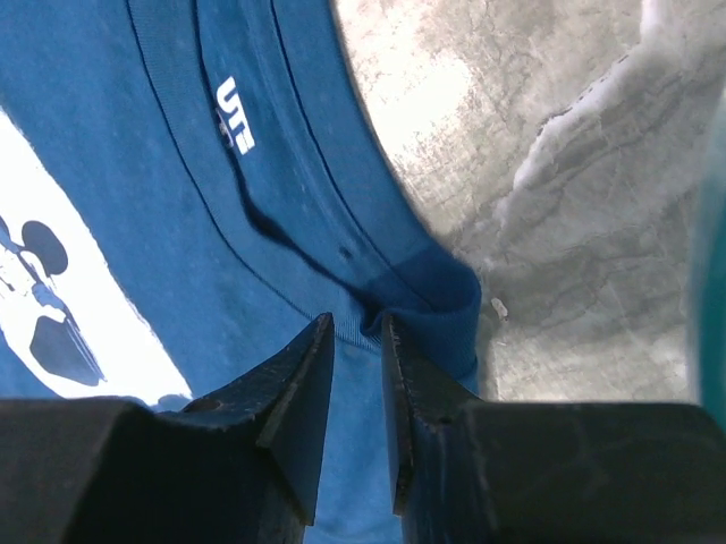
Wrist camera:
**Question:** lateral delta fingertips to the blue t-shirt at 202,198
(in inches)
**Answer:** 2.3 inches to the left

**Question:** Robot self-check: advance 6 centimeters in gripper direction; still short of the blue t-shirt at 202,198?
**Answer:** no

